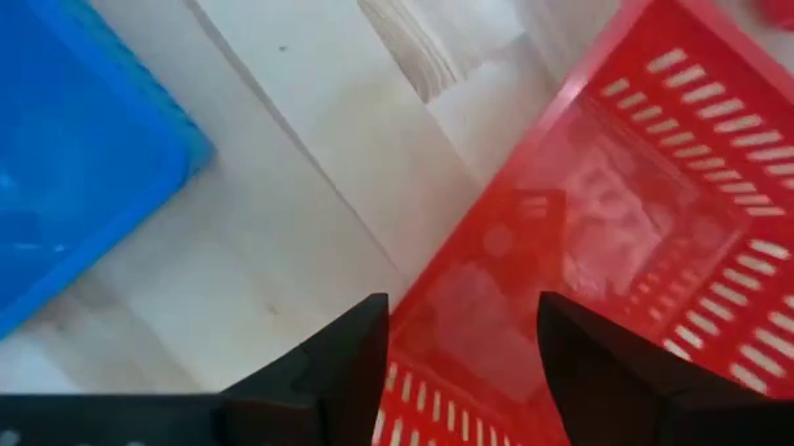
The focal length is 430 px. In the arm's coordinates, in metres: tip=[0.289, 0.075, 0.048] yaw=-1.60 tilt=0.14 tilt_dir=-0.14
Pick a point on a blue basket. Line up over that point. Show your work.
Blue basket: pixel (103, 144)
Going straight down, the gripper lands at: (448, 255)
Error right in the picture ≈ -0.123 m
Error up in the picture ≈ 0.041 m
Picture right, in the arm's axes = (cos(yaw), sin(yaw)) = (cos(-1.60), sin(-1.60)) = (-0.029, -1.000)
Picture up, in the arm's axes = (-sin(yaw), cos(yaw)) = (1.000, -0.029)
Move = error right × picture right + error up × picture up = -0.123 × (-0.029, -1.000) + 0.041 × (1.000, -0.029) = (0.045, 0.122) m
Goal = tip + move = (0.289, 0.075) + (0.045, 0.122) = (0.334, 0.197) m
Distance to move = √(0.045² + 0.122²) = 0.130 m
Lined up to begin with (within 0.02 m)? 0.130 ≥ 0.02, so no
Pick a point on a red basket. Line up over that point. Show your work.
Red basket: pixel (654, 210)
Going straight down, the gripper lands at: (448, 255)
Error right in the picture ≈ 0.080 m
Error up in the picture ≈ 0.017 m
Picture right, in the arm's axes = (cos(yaw), sin(yaw)) = (cos(-1.60), sin(-1.60)) = (-0.029, -1.000)
Picture up, in the arm's axes = (-sin(yaw), cos(yaw)) = (1.000, -0.029)
Move = error right × picture right + error up × picture up = 0.080 × (-0.029, -1.000) + 0.017 × (1.000, -0.029) = (0.015, -0.080) m
Goal = tip + move = (0.289, 0.075) + (0.015, -0.080) = (0.304, -0.005) m
Distance to move = √(0.015² + (-0.080)²) = 0.081 m
Lined up to begin with (within 0.02 m)? 0.081 ≥ 0.02, so no
